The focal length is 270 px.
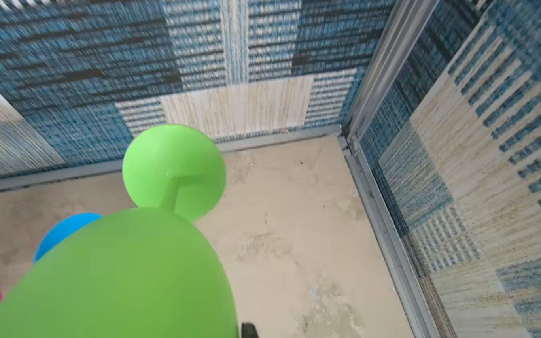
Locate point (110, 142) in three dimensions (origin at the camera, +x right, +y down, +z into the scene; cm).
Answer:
(-29.4, -4.5, 46.2)

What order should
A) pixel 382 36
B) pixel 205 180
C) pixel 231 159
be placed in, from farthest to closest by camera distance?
pixel 231 159 → pixel 382 36 → pixel 205 180

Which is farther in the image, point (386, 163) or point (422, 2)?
point (386, 163)

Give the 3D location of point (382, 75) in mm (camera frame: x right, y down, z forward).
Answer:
(172, -137, 462)

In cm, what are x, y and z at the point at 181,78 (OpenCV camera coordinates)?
(-13.7, -12.7, 40.1)

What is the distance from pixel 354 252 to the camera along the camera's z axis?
42.5 cm

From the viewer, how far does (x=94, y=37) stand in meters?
0.32

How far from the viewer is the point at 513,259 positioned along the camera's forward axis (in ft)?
1.01

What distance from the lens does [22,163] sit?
0.44 metres

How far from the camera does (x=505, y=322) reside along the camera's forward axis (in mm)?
324

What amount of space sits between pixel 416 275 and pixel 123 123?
1.785 feet

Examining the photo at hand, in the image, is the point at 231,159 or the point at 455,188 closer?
the point at 455,188

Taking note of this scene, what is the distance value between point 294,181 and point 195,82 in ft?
0.73

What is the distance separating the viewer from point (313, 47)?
41.9cm

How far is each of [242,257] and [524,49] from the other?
375 millimetres

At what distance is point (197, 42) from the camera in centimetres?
36.6

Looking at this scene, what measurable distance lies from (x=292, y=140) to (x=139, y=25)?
313 mm

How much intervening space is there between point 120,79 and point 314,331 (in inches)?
17.08

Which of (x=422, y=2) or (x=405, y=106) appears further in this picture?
(x=405, y=106)

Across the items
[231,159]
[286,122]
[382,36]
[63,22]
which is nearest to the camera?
[63,22]

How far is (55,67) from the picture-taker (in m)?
0.34

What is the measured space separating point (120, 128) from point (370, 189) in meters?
0.47

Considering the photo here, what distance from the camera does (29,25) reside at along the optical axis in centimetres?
29.2
